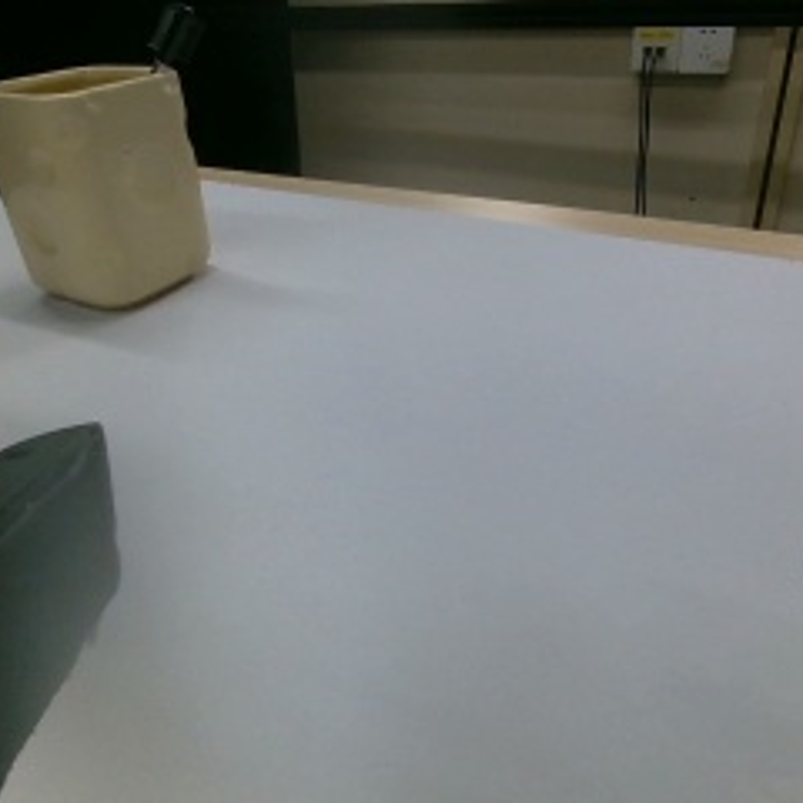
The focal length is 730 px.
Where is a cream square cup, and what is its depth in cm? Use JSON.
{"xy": [81, 125], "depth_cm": 33.0}
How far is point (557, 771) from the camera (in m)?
0.16
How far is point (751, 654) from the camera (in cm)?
17.8
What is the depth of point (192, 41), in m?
0.36
